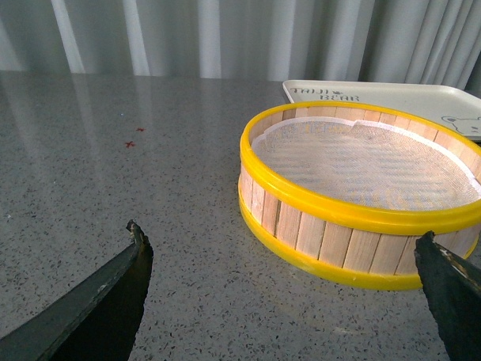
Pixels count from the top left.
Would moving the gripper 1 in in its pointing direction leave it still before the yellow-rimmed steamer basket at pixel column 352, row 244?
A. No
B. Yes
B
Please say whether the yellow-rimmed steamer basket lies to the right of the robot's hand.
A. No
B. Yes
B
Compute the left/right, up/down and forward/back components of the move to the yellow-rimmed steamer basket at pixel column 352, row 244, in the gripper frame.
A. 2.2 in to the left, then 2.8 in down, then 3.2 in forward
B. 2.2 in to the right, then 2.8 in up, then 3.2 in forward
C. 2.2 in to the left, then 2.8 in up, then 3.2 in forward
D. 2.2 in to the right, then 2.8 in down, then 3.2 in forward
D
